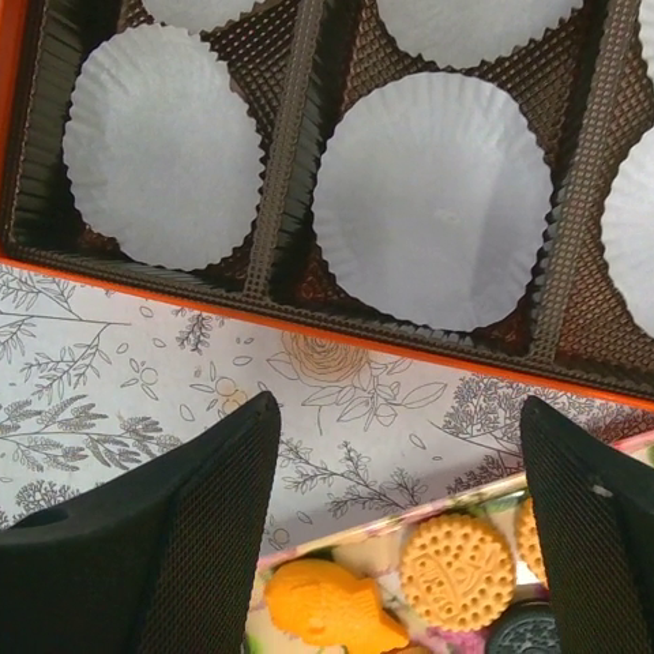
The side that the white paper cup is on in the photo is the right.
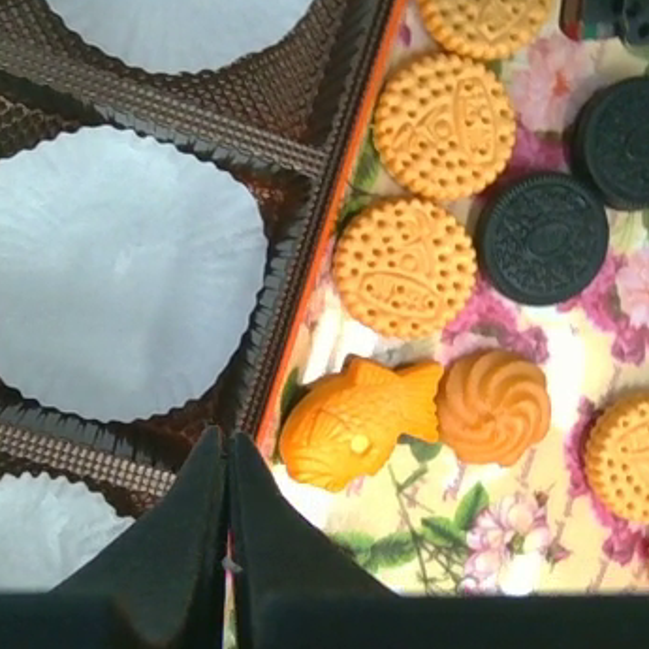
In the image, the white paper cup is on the left.
